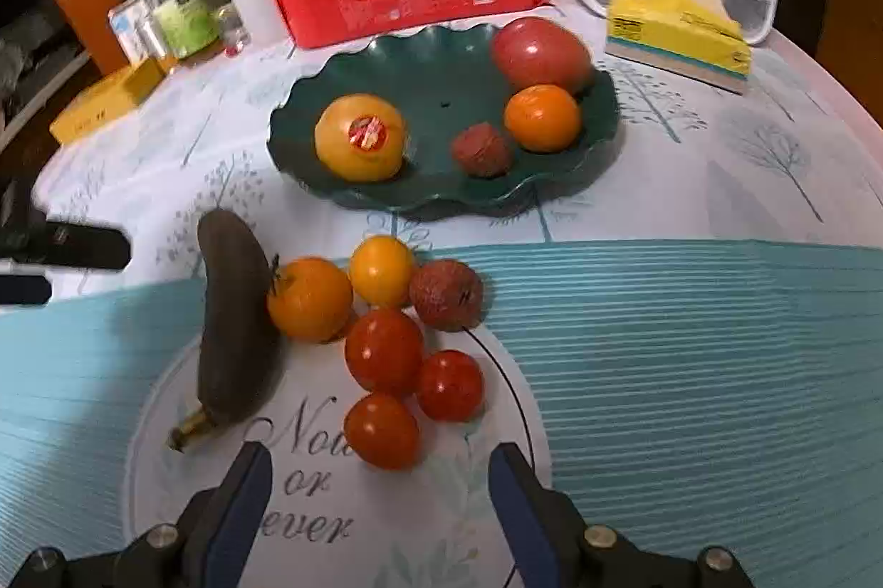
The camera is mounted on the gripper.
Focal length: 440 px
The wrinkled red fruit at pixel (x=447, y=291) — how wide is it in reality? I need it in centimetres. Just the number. 3.2
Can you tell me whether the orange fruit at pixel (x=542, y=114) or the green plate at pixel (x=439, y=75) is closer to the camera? orange fruit
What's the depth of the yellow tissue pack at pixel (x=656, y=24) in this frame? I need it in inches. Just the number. 9.4
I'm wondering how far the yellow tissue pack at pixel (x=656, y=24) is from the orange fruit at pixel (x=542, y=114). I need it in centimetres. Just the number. 19.9
